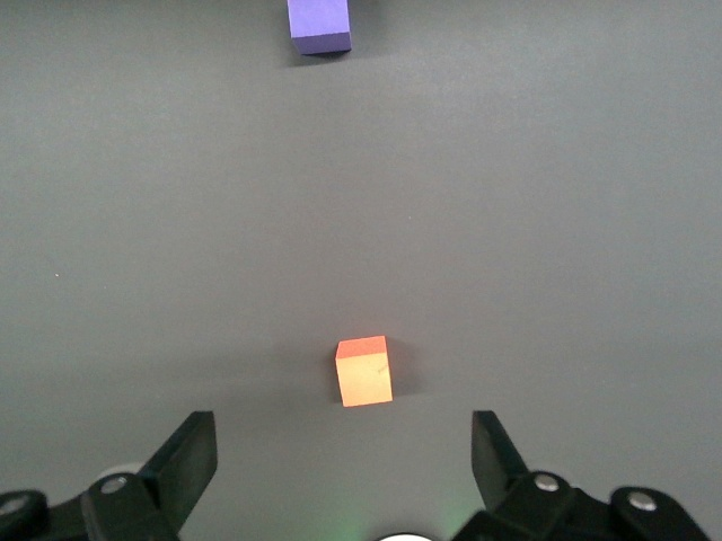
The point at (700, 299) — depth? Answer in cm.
Depth: 55.5 cm.
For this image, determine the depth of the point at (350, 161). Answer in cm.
I'd estimate 53.3 cm.
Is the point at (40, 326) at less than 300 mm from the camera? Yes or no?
no
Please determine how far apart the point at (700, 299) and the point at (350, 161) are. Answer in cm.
Looks like 48.0 cm.
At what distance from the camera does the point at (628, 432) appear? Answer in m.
Approximately 0.591 m.
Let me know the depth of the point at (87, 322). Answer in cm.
Approximately 57.8 cm.
